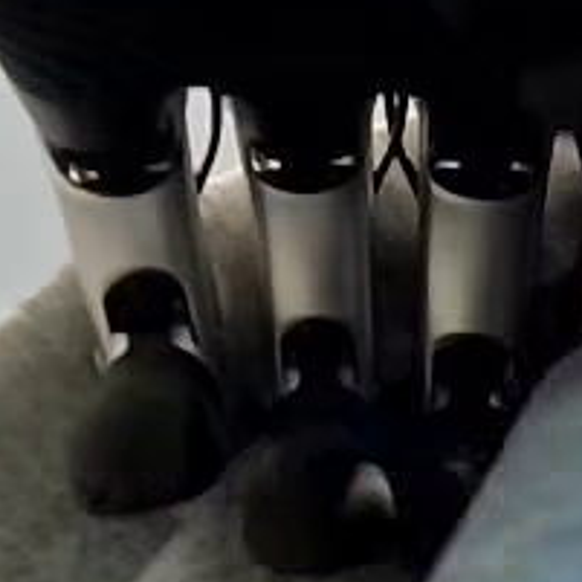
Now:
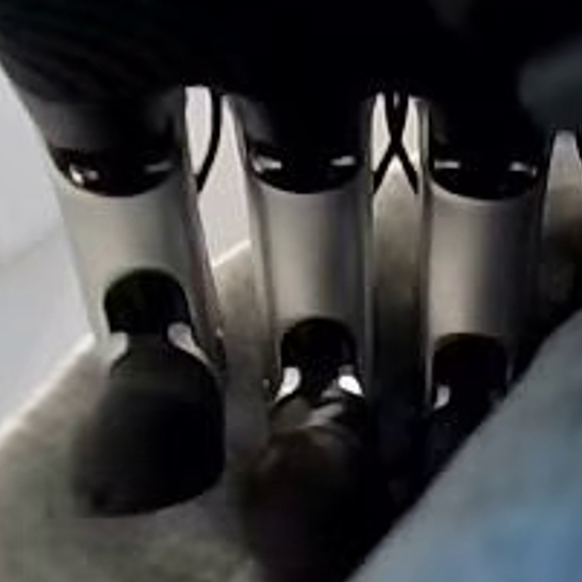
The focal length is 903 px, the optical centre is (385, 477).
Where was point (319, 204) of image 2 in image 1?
on the gripper
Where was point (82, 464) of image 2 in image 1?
on the gripper
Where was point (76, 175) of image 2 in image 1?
on the gripper
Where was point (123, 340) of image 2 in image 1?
on the gripper
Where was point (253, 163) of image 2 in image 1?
on the gripper
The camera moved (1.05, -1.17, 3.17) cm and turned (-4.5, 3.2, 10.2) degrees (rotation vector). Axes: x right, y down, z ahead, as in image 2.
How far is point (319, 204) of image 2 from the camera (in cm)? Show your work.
Match in image 1: it moves with the camera, so can't triangulate
Depth: about 10.6 cm
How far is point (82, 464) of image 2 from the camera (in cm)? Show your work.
Match in image 1: it moves with the camera, so can't triangulate
Depth: about 10.5 cm
